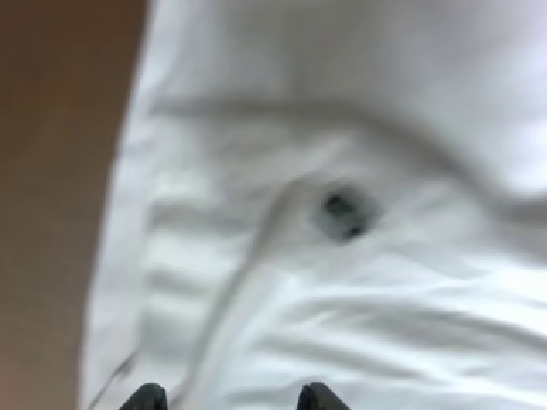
1. What is the Euclidean distance from the gripper fingertips to the fabric at (474, 106)? No need to be exact.
5 inches
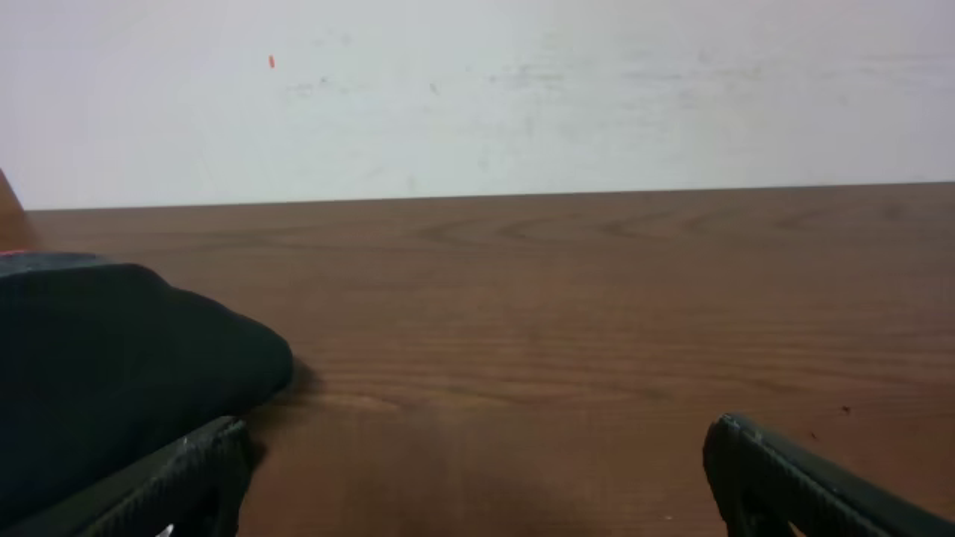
2. What is the Euclidean distance from the gripper fingertips to the fabric at (135, 363)? No need to be exact.
8 inches
